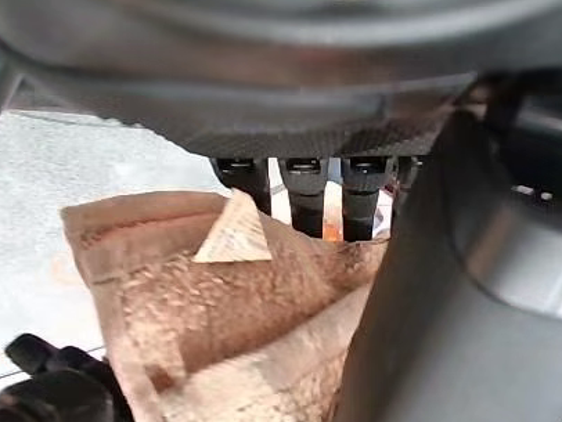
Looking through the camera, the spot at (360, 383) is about 7 centimeters away.
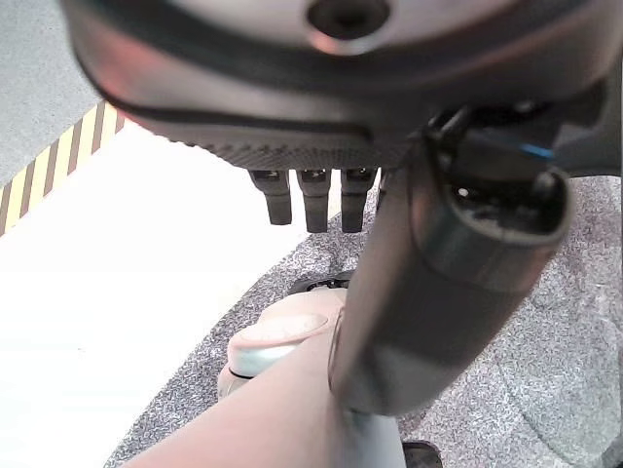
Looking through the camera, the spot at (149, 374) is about 51 centimeters away.
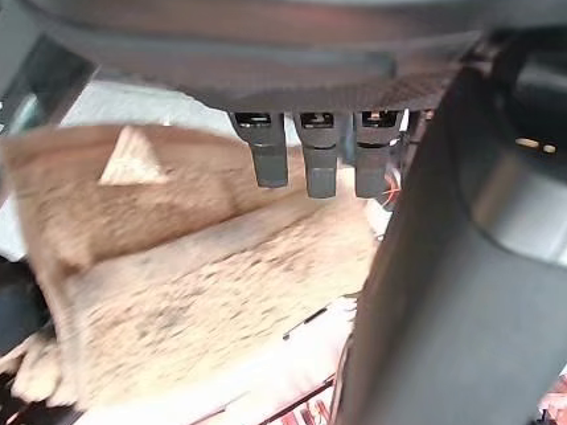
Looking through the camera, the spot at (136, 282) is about 18 centimeters away.
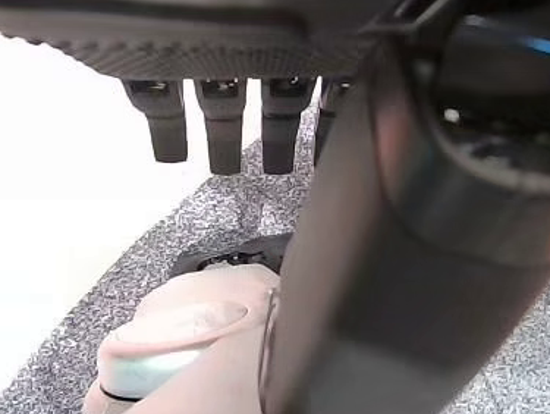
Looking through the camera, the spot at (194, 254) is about 53 centimeters away.
